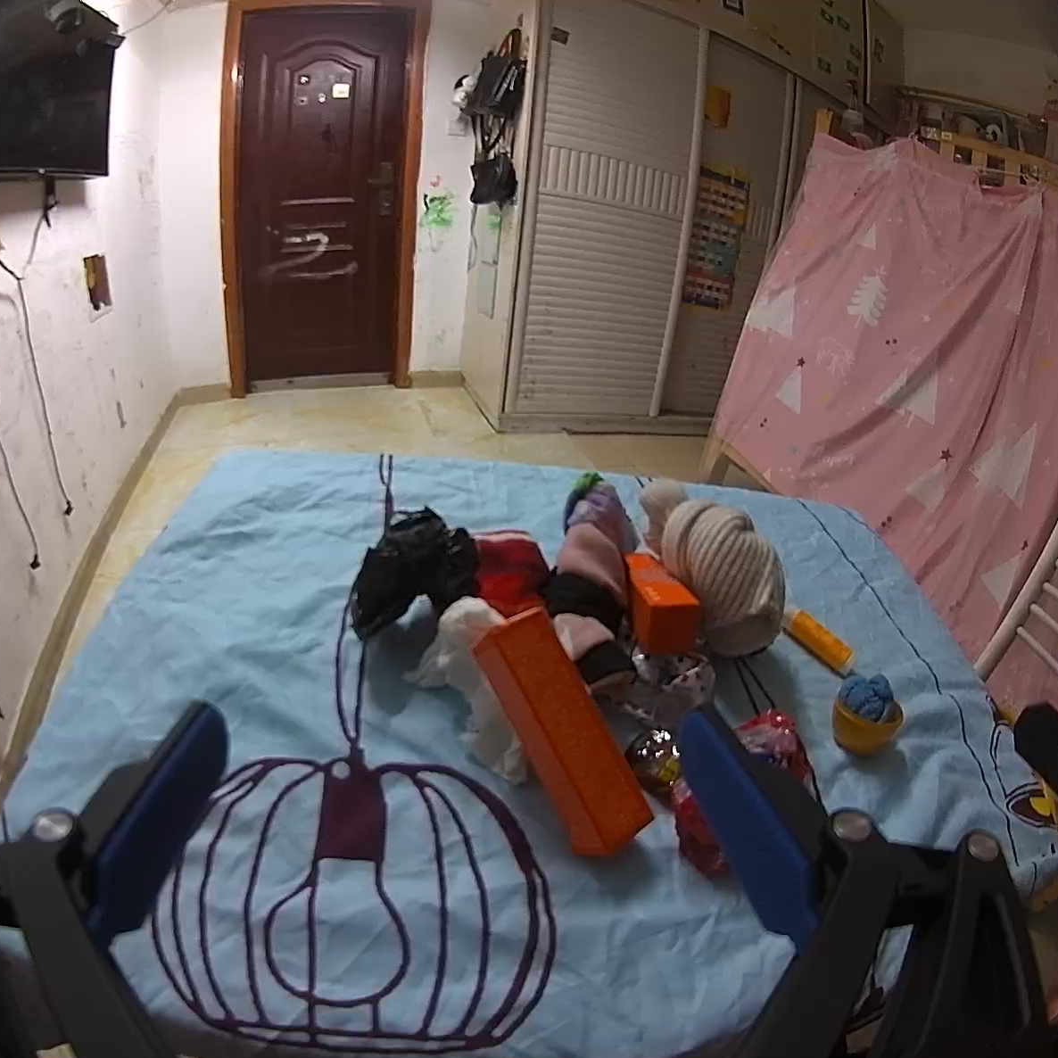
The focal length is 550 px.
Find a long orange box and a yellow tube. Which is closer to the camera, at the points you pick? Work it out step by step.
Long orange box: pixel (565, 734), depth ≈ 17.8 cm
Yellow tube: pixel (802, 625), depth ≈ 28.1 cm
Compare the depths: 17.8 < 28.1
Closer: long orange box
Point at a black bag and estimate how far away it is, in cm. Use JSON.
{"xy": [495, 178], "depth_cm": 164.7}
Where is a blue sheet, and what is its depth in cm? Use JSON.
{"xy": [421, 948], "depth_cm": 14.9}
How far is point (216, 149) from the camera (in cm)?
173.7
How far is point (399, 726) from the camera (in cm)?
22.6
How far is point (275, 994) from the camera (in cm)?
12.9
